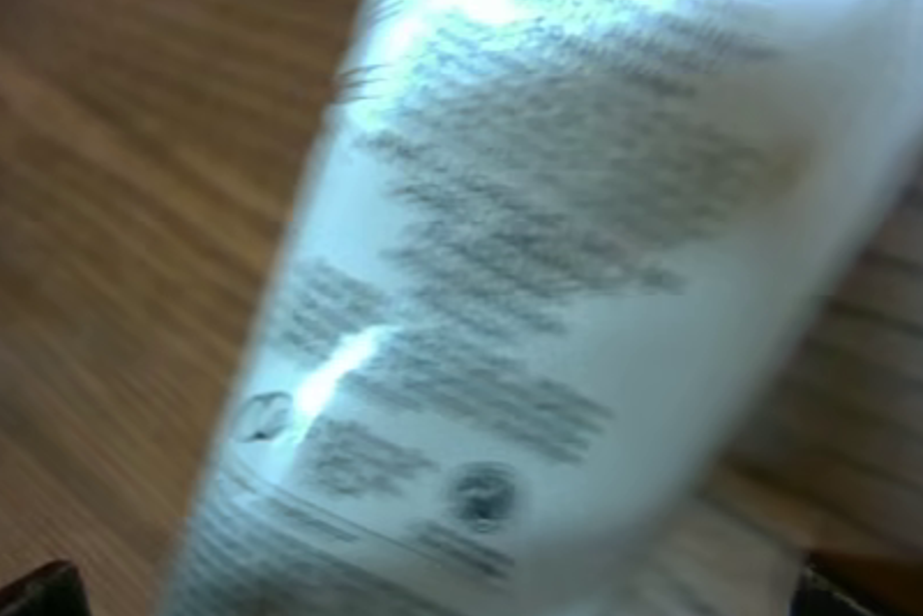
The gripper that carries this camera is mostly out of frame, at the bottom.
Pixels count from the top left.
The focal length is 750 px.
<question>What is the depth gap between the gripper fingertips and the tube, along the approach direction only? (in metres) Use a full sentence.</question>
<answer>The approach depth from the fingertips to the tube is about 0.013 m.</answer>
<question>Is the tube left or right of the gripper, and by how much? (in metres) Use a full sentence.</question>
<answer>The side offset from the fingertips to the tube works out to 0.023 m to the right.</answer>
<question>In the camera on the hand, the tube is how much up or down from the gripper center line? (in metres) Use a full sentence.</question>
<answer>The gripper's vertical error to the tube, expressed in its own frame, is 0.061 m up.</answer>
